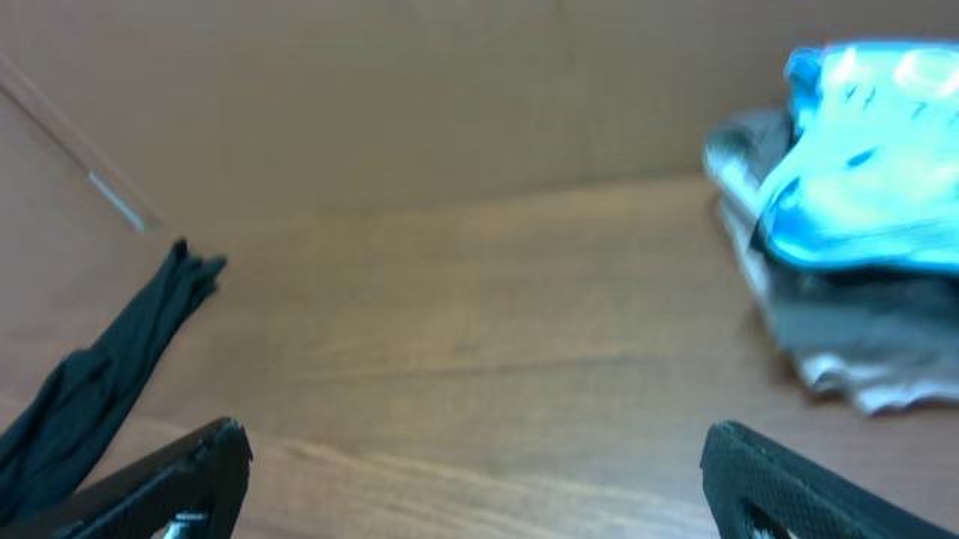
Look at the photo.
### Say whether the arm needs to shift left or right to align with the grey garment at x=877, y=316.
Right.

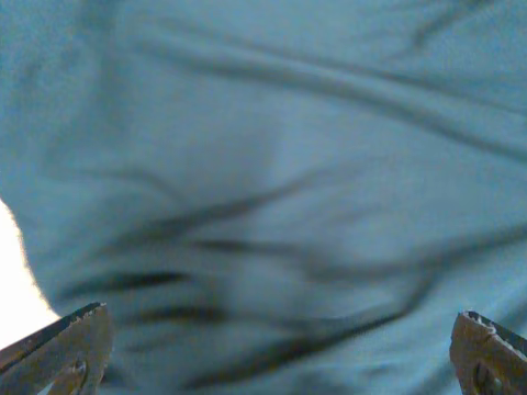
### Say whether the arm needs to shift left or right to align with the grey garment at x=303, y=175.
Right.

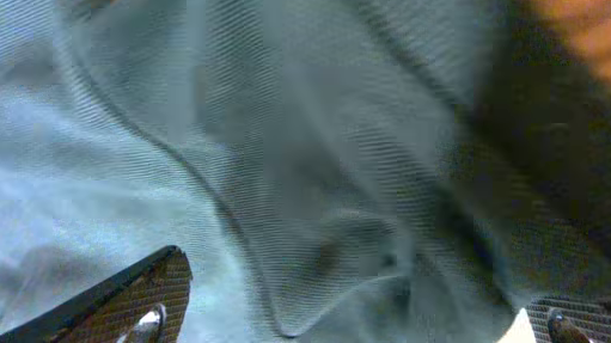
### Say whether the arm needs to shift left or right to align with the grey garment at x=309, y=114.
Left.

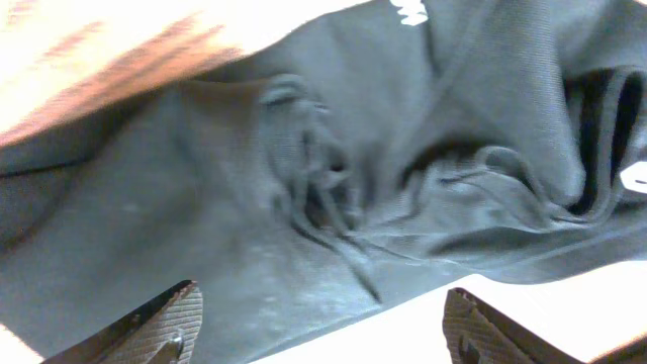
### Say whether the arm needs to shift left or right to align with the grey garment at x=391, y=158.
Right.

